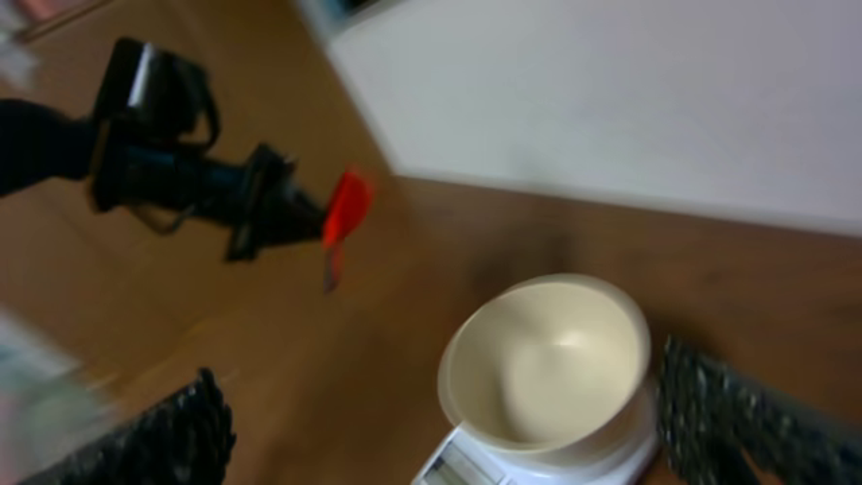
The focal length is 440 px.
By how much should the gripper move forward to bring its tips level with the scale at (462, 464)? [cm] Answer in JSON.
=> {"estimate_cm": 21}
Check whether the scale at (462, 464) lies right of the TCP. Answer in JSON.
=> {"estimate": true}
